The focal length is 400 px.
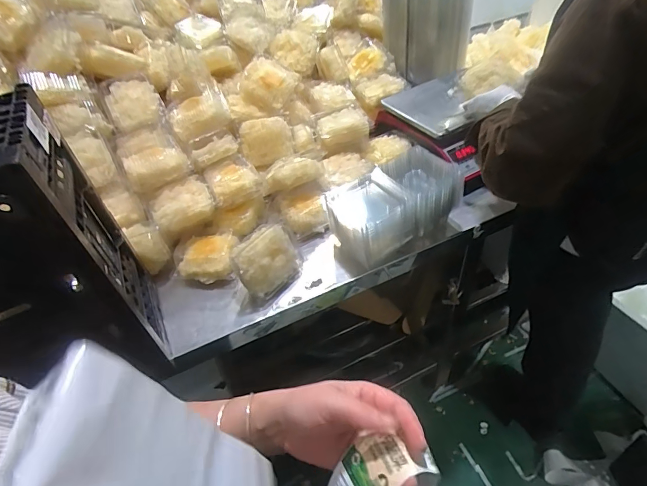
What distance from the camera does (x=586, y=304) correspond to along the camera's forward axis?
0.856 meters

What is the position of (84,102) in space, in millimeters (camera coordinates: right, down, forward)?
(-479, -282, 797)

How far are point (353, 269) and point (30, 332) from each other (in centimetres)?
52.2

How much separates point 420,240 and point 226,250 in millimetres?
370

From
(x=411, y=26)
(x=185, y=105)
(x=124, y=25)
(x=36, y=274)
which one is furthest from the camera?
(x=411, y=26)

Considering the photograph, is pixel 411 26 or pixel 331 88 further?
pixel 411 26

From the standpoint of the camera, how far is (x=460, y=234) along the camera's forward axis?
790 millimetres

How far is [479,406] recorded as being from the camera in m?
1.294

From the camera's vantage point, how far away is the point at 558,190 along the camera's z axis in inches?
23.43

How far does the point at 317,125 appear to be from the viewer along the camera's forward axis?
96.3 cm

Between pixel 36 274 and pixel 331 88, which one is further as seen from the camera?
pixel 331 88

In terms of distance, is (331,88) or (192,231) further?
(331,88)

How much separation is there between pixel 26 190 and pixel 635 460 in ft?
4.813

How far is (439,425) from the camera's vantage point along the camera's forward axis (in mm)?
1287

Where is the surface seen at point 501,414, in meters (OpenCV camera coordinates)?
(0.561, 0.539, 1.251)

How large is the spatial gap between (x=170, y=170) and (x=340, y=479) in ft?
2.118

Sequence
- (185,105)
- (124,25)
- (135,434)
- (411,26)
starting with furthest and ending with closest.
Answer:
(411,26), (124,25), (185,105), (135,434)

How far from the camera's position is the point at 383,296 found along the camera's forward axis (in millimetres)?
1301

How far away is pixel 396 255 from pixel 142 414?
0.595 m

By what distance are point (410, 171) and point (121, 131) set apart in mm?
620

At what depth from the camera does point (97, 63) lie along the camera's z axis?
84.1 centimetres

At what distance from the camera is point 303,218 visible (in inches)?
31.28

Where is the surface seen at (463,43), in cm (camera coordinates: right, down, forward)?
(42.3, -60.3, 120.5)
